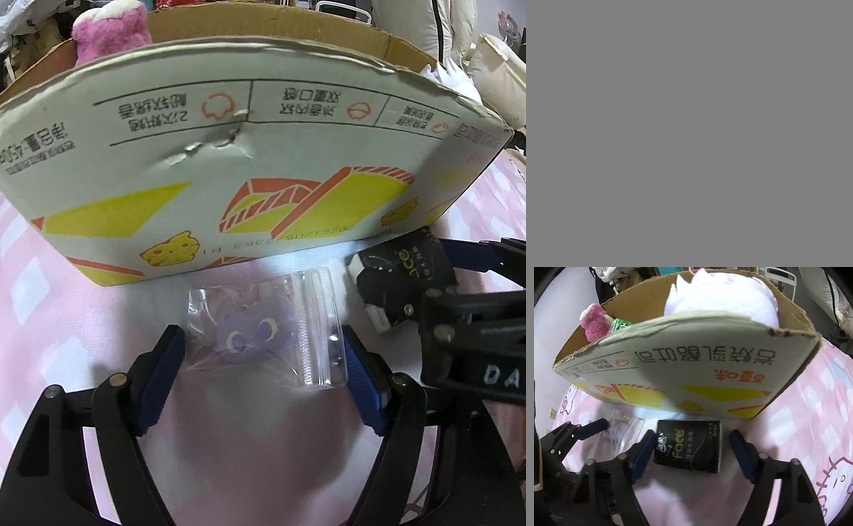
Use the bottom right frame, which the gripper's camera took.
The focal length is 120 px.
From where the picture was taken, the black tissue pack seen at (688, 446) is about 10 cm away.
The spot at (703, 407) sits 10 cm from the camera.
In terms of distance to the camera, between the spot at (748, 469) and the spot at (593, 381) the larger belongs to the spot at (593, 381).
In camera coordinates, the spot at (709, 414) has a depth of 12 cm.
